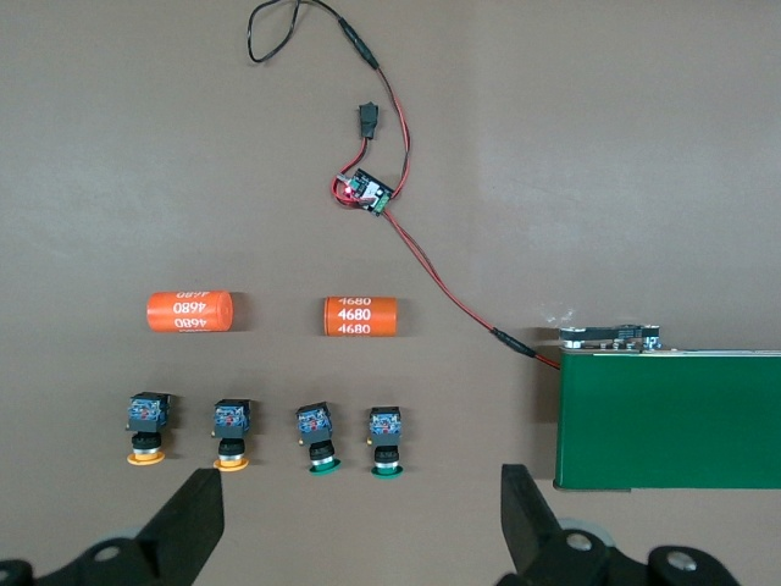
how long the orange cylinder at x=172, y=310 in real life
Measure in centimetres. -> ~8.9 centimetres
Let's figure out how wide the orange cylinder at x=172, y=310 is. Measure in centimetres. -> ~4.3 centimetres
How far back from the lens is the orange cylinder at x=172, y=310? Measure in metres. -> ~0.513 metres
